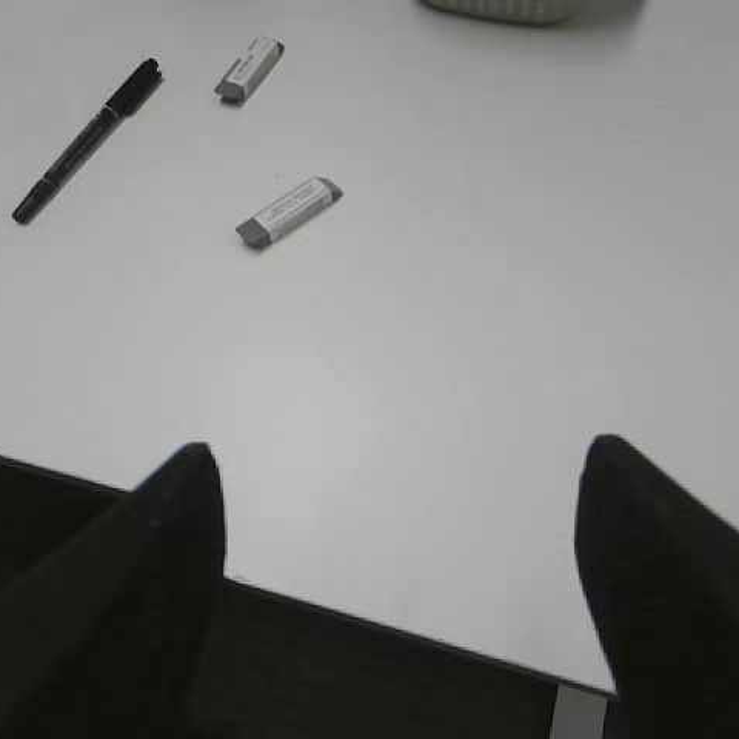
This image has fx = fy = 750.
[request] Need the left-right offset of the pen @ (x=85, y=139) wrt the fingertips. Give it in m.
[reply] Approximately 0.181 m to the left.
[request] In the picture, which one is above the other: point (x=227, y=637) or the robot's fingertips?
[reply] The robot's fingertips appear above point (x=227, y=637) in the picture.
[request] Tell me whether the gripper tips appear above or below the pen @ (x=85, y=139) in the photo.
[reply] The gripper tips appear below the pen @ (x=85, y=139) in the photo.
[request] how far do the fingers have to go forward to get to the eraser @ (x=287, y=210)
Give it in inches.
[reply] 12.3 in from the fingertips.
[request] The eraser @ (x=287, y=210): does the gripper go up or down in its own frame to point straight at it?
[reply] Go down.
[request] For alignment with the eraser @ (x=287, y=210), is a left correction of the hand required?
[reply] Yes
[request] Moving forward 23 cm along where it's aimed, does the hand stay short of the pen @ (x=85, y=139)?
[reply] Yes
